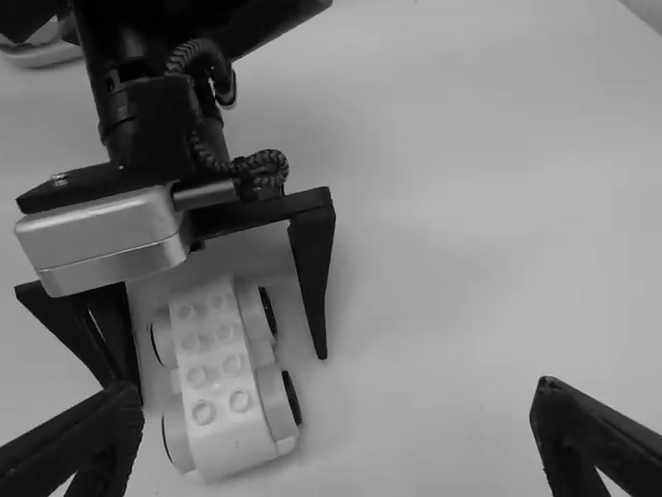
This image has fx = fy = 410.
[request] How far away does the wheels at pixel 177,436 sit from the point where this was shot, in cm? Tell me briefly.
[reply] Approximately 17.4 cm.
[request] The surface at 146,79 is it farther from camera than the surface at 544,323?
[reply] No
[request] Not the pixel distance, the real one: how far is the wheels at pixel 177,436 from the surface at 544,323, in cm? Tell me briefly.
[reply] Straight line: 20.0 cm.
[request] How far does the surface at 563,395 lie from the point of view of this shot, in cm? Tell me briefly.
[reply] 8.2 cm or so.
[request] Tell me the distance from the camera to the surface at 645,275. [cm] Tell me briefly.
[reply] The depth is 24.3 cm.
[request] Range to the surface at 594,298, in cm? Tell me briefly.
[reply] Looks like 23.6 cm.
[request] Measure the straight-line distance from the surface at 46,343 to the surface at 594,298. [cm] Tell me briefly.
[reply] Somewhere around 31.8 cm.
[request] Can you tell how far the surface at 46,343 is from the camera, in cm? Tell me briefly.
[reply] About 22.9 cm.
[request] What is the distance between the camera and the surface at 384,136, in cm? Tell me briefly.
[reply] Approximately 30.3 cm.
